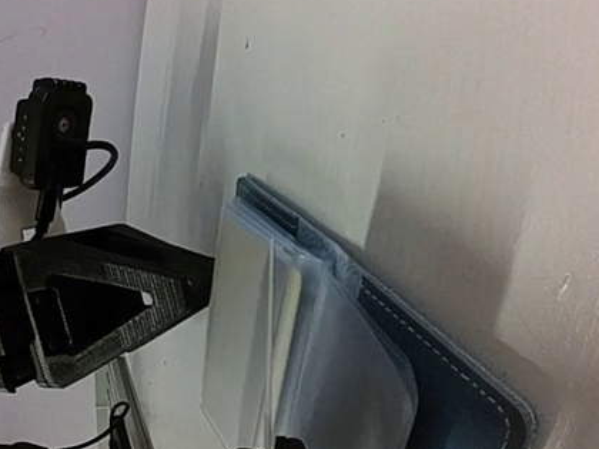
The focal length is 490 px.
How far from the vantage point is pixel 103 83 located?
49.6cm

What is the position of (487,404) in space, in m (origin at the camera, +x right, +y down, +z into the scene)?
(0.034, 0.032, 0.080)

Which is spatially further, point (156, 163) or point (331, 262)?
point (156, 163)

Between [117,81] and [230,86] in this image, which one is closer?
[230,86]

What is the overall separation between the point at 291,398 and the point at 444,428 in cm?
5.4

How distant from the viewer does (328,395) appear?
4.55 inches

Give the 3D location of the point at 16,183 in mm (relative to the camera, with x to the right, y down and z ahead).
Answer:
(-138, -20, 212)

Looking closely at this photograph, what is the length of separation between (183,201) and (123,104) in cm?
27.3

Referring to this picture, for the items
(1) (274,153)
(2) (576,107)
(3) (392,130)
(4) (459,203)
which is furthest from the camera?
(1) (274,153)

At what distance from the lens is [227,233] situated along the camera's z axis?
0.185 m

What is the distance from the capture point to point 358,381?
0.106 metres

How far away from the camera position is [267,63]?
0.609ft

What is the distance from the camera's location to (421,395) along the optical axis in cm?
9.4

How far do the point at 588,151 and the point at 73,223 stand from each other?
549mm

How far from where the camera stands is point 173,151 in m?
0.328

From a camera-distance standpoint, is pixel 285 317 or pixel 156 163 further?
pixel 156 163

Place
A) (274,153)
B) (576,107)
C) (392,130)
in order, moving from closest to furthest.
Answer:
1. (576,107)
2. (392,130)
3. (274,153)

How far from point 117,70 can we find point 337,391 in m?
0.487

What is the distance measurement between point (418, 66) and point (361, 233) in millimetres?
45

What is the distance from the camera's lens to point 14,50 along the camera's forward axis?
447 mm

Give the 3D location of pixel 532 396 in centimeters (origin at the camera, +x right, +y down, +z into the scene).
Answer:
(4.3, 3.1, 7.9)

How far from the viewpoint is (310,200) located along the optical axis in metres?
0.155

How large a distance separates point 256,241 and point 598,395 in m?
0.112
